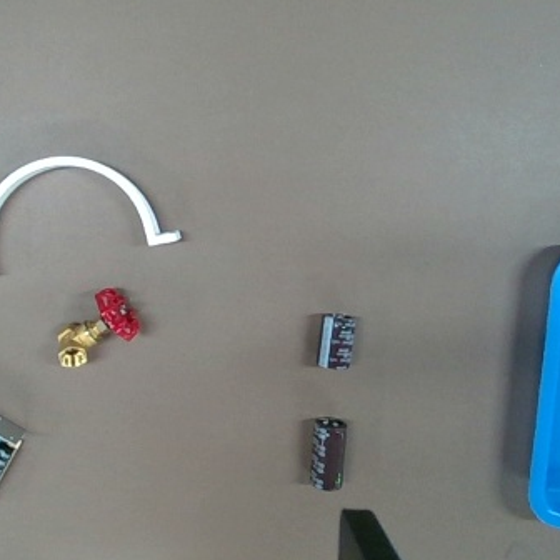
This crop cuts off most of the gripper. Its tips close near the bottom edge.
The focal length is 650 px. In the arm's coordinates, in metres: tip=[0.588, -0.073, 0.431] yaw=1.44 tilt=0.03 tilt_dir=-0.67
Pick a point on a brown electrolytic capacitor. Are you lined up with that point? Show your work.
Brown electrolytic capacitor: pixel (329, 430)
Spot straight below the gripper: (184, 315)
Offset right in the image ≈ 0.130 m
Offset up in the image ≈ -0.105 m
Image right, in the arm's axes = (cos(yaw), sin(yaw)) = (cos(1.44), sin(1.44)) = (0.130, 0.991)
Image up, in the arm's axes = (-sin(yaw), cos(yaw)) = (-0.991, 0.130)
Move = offset right × image right + offset up × image up = 0.130 × (0.130, 0.991) + (-0.105) × (-0.991, 0.130) = (0.121, 0.115) m
New position = tip + move = (0.588, -0.073) + (0.121, 0.115) = (0.709, 0.042) m
Length of the move = √(0.121² + 0.115²) = 0.167 m
Lined up (within 0.02 m)? 0.167 ≥ 0.02, so no
